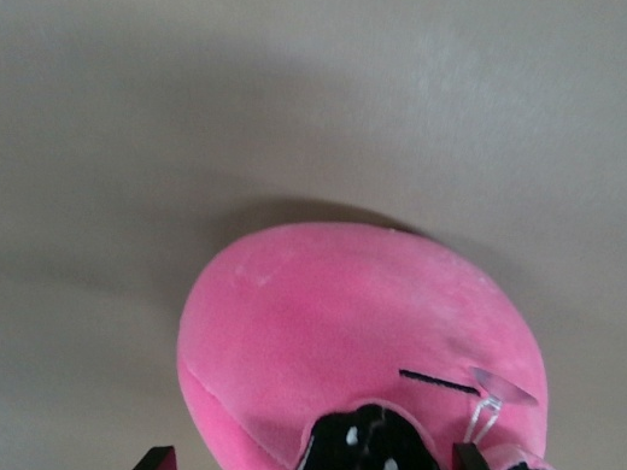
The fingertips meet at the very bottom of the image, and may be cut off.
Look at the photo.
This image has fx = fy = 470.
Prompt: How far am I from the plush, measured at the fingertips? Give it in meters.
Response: Roughly 0.041 meters.

